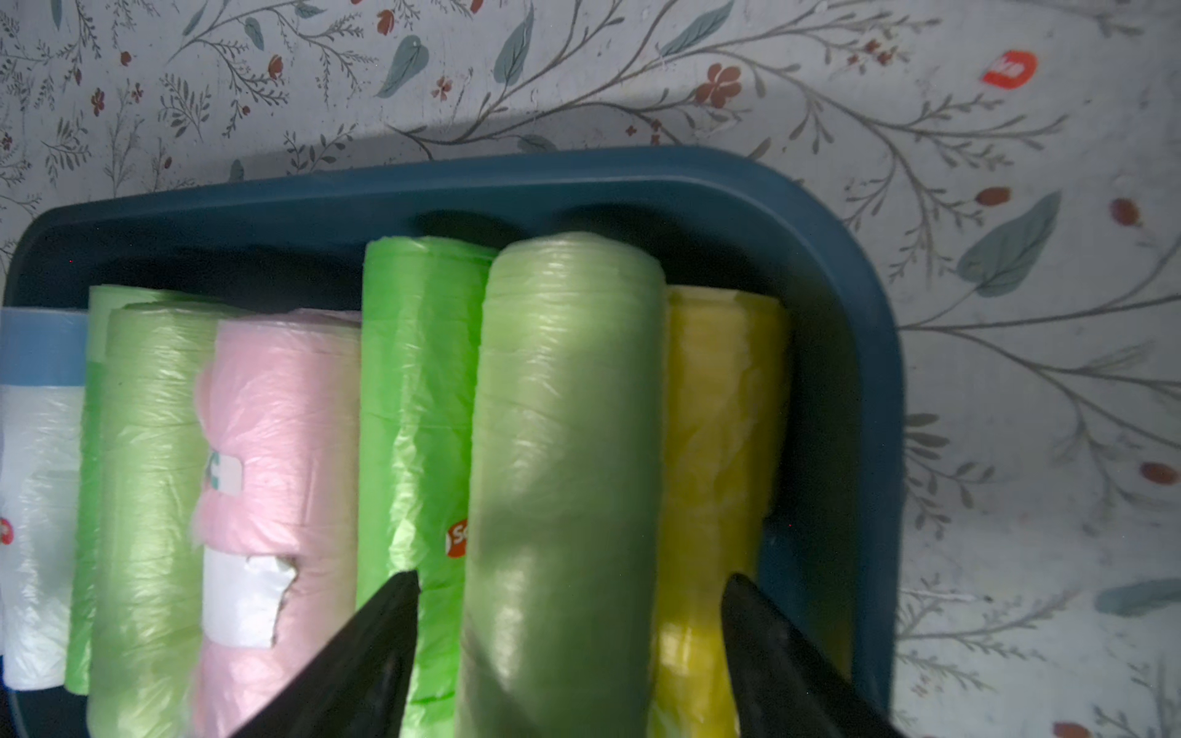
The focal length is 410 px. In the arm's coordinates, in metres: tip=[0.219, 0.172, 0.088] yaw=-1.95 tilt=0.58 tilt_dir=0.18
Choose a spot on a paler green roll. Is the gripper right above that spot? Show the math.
Paler green roll: pixel (563, 513)
Spot straight below the gripper: (575, 598)
Error right in the picture ≈ 0.001 m
Error up in the picture ≈ 0.021 m
Picture right, in the arm's axes = (cos(yaw), sin(yaw)) = (cos(-1.95), sin(-1.95)) = (-0.370, -0.929)
Picture up, in the arm's axes = (-sin(yaw), cos(yaw)) = (0.929, -0.370)
Move = error right × picture right + error up × picture up = 0.001 × (-0.370, -0.929) + 0.021 × (0.929, -0.370) = (0.019, -0.009) m
Target = tip + move = (0.219, 0.172) + (0.019, -0.009) = (0.238, 0.163) m
Distance to move = √(0.019² + (-0.009)²) = 0.021 m
Lined up (within 0.02 m)? 0.021 ≥ 0.02, so no
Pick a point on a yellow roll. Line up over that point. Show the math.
Yellow roll: pixel (727, 329)
Spot straight below the gripper: (575, 598)
Error right in the picture ≈ 0.033 m
Error up in the picture ≈ 0.060 m
Picture right, in the arm's axes = (cos(yaw), sin(yaw)) = (cos(-1.95), sin(-1.95)) = (-0.370, -0.929)
Picture up, in the arm's axes = (-sin(yaw), cos(yaw)) = (0.929, -0.370)
Move = error right × picture right + error up × picture up = 0.033 × (-0.370, -0.929) + 0.060 × (0.929, -0.370) = (0.044, -0.053) m
Target = tip + move = (0.219, 0.172) + (0.044, -0.053) = (0.263, 0.119) m
Distance to move = √(0.044² + (-0.053)²) = 0.069 m
Lined up already (within 0.02 m)? 0.069 ≥ 0.02, so no
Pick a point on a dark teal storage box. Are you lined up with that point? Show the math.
Dark teal storage box: pixel (264, 244)
Spot straight below the gripper: (575, 598)
Error right in the picture ≈ -0.150 m
Error up in the picture ≈ 0.097 m
Picture right, in the arm's axes = (cos(yaw), sin(yaw)) = (cos(-1.95), sin(-1.95)) = (-0.370, -0.929)
Picture up, in the arm's axes = (-sin(yaw), cos(yaw)) = (0.929, -0.370)
Move = error right × picture right + error up × picture up = -0.150 × (-0.370, -0.929) + 0.097 × (0.929, -0.370) = (0.146, 0.103) m
Target = tip + move = (0.219, 0.172) + (0.146, 0.103) = (0.365, 0.275) m
Distance to move = √(0.146² + 0.103²) = 0.179 m
Lined up (within 0.02 m)? 0.179 ≥ 0.02, so no
